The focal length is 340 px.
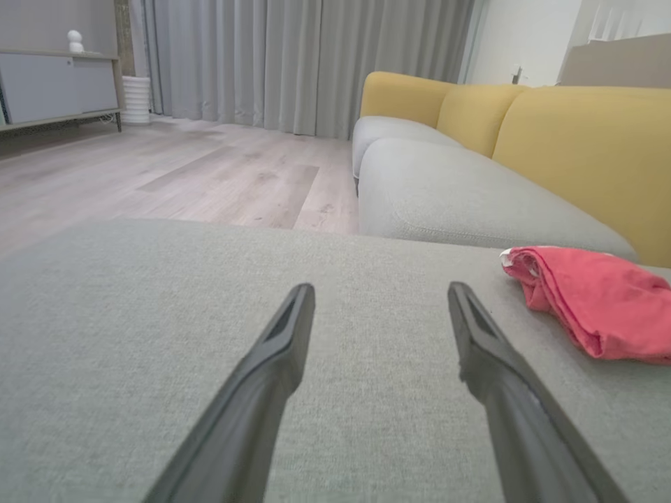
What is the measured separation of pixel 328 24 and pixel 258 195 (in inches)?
92.45

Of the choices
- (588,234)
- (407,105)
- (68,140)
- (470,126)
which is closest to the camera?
(588,234)

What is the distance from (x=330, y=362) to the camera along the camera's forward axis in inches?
8.94

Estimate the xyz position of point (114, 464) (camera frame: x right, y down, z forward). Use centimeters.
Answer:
(-10.4, 10.1, 16.6)

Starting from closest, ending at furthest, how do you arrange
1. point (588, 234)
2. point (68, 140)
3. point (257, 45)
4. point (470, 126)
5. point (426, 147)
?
point (588, 234) < point (426, 147) < point (470, 126) < point (68, 140) < point (257, 45)

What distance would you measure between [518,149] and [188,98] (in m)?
3.218

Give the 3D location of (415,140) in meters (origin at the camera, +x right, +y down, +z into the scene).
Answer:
(0.350, -0.484, 1.484)

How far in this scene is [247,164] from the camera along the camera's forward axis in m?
2.207

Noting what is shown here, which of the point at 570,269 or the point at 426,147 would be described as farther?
the point at 426,147

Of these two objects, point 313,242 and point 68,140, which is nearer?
point 313,242

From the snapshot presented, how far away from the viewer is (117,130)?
105.41 inches

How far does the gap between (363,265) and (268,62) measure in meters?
3.499

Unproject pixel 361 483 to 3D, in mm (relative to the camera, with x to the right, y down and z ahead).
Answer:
(12, 114, 161)

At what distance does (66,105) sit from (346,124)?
2212 millimetres

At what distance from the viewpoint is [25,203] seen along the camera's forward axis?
52.86 inches

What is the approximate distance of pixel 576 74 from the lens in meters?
1.441

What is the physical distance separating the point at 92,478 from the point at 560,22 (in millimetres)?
2316

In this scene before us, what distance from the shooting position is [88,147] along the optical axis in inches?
84.34

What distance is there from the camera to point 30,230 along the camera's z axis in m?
1.161

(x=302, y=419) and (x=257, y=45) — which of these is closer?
(x=302, y=419)

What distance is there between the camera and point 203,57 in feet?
10.932

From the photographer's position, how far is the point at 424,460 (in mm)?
172

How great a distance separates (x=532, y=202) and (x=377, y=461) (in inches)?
30.16
